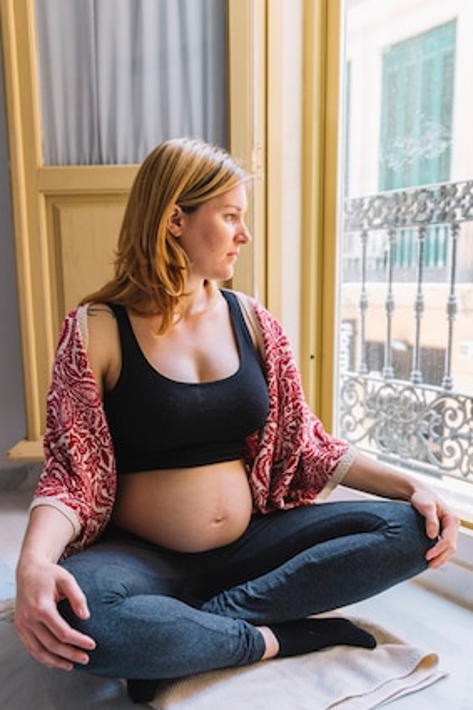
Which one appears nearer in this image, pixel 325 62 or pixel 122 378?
pixel 122 378

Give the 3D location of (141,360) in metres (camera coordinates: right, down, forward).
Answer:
(-0.17, 0.01, 1.16)

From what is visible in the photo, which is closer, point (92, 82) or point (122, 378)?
point (122, 378)

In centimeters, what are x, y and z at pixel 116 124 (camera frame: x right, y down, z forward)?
(-34, -65, 193)

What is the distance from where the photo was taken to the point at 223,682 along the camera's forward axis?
105 centimetres

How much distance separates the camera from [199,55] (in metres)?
1.90

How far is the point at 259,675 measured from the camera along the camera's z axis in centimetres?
107

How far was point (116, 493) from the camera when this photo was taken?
117 cm

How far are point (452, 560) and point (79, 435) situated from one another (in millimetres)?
890

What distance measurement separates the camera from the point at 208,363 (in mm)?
1212

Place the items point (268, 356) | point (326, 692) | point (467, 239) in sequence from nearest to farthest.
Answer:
point (326, 692), point (268, 356), point (467, 239)

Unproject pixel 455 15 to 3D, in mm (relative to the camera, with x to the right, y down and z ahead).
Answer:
(593, -919, 1923)

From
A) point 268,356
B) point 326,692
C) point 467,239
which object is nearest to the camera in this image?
point 326,692

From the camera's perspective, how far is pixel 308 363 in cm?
201

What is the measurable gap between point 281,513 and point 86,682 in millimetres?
468

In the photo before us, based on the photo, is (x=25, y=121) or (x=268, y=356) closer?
(x=268, y=356)

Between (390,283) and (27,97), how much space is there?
3.88 feet

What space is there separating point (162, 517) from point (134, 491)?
0.07 m

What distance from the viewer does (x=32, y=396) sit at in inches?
76.6

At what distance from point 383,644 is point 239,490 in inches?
15.0

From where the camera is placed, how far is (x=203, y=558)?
3.91 feet

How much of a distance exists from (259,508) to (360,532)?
0.20 metres

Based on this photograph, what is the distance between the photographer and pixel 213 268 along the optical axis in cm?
121
